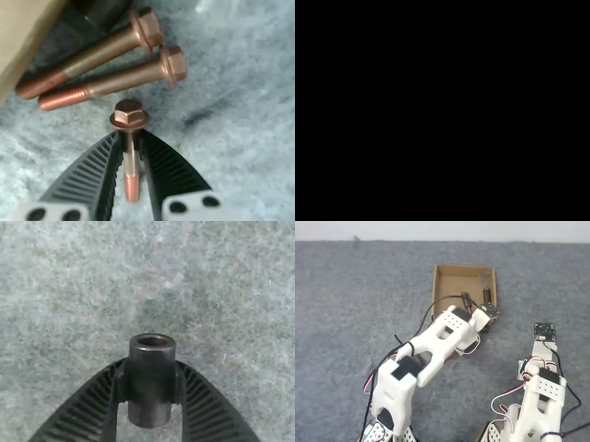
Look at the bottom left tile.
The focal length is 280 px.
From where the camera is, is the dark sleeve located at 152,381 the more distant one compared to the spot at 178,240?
No.

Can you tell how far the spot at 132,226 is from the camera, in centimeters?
13.5 centimeters.

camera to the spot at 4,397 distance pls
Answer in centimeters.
13.9 centimeters.

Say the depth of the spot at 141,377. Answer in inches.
4.5 inches.

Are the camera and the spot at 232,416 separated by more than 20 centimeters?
No.

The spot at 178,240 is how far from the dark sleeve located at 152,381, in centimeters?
7.0 centimeters.

